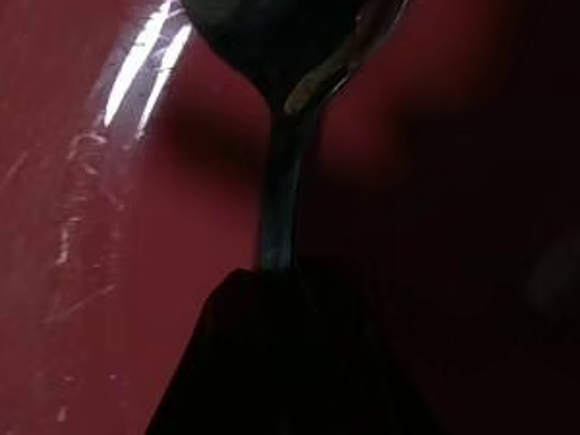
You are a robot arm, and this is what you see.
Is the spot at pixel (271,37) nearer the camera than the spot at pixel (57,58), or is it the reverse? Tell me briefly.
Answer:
The spot at pixel (271,37), I think.
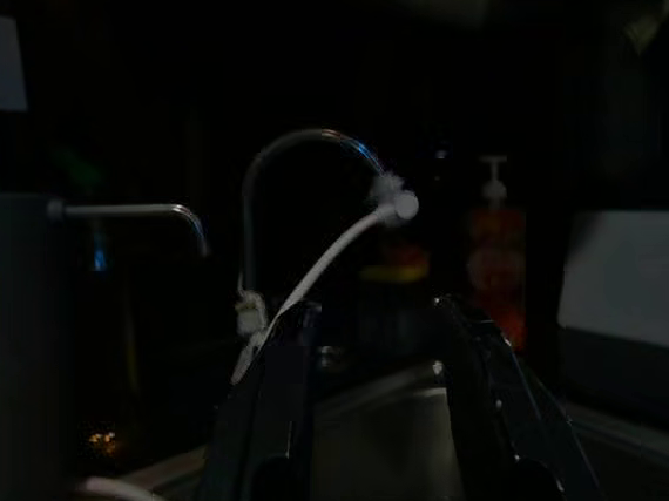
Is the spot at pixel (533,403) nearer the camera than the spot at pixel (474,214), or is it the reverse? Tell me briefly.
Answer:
The spot at pixel (533,403), I think.
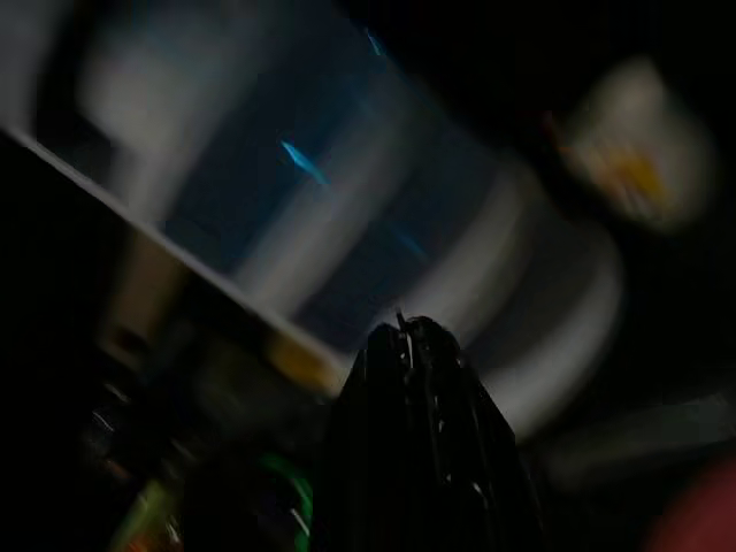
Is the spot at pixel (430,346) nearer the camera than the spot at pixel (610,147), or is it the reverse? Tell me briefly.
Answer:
The spot at pixel (430,346), I think.
